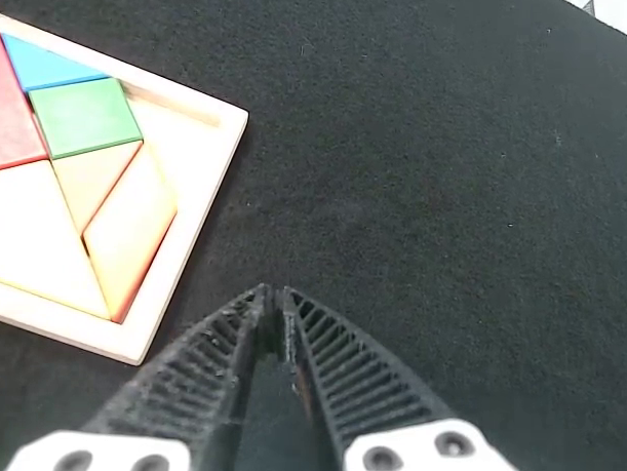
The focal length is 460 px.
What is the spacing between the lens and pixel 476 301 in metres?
0.206

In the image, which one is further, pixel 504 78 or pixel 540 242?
pixel 504 78

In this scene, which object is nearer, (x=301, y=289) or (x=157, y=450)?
(x=157, y=450)

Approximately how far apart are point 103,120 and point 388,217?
13.2 cm

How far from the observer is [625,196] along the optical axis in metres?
0.262

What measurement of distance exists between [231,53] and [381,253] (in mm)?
132

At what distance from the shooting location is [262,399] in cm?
16.6

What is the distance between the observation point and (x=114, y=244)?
177 millimetres

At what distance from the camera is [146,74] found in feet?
0.711

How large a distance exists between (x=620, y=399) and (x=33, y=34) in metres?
0.308

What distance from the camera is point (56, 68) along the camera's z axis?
0.677ft

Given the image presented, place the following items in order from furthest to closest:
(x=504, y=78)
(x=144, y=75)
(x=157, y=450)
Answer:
1. (x=504, y=78)
2. (x=144, y=75)
3. (x=157, y=450)

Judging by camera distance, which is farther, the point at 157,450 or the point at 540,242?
the point at 540,242

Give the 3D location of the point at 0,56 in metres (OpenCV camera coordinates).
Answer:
(-0.135, -0.077, 0.203)

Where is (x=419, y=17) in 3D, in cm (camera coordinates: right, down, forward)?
(6.9, -14.1, 29.9)

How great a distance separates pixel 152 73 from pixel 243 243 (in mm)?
99

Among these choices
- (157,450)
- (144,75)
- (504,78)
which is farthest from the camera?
(504,78)

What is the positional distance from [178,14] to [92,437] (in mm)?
229

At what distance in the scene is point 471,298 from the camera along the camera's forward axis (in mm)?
205

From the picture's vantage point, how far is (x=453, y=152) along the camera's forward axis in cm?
24.6

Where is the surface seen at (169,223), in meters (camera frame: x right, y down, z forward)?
(-0.057, -0.005, 0.186)

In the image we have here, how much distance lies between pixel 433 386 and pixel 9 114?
0.665 feet

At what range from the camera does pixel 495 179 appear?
244 millimetres
